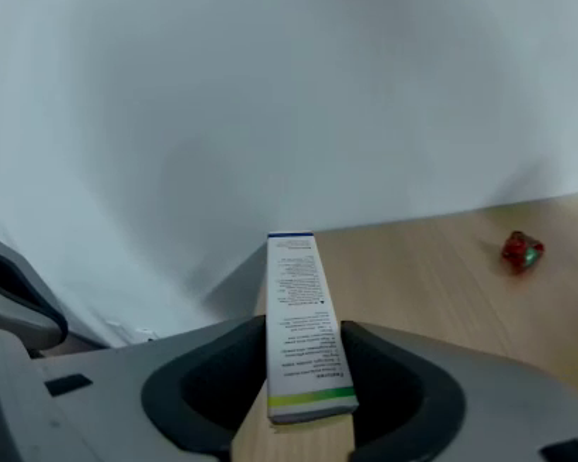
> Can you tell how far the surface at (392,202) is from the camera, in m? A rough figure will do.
It's roughly 0.26 meters from the lens.
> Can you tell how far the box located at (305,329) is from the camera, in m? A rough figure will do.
It's roughly 0.09 meters from the lens.
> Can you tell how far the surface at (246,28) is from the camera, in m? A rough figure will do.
It's roughly 0.17 meters from the lens.
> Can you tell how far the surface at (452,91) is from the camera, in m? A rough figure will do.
It's roughly 0.17 meters from the lens.
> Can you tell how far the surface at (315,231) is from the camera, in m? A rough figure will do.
It's roughly 0.30 meters from the lens.
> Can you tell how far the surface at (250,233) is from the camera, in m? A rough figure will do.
It's roughly 0.32 meters from the lens.
